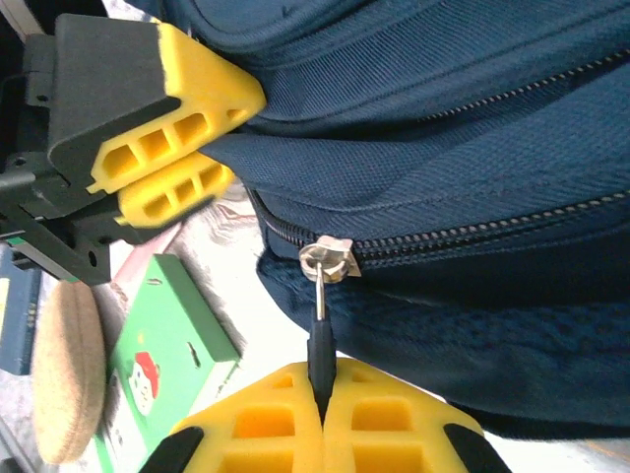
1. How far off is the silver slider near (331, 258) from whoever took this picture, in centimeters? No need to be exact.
Roughly 9cm from the viewpoint.
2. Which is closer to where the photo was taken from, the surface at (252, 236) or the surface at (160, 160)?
That's the surface at (160, 160).
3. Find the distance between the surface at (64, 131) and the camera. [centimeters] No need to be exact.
I'd estimate 10cm.
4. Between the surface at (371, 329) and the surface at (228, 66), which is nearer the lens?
It's the surface at (371, 329).
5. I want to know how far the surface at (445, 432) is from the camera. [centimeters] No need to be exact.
That's 6cm.
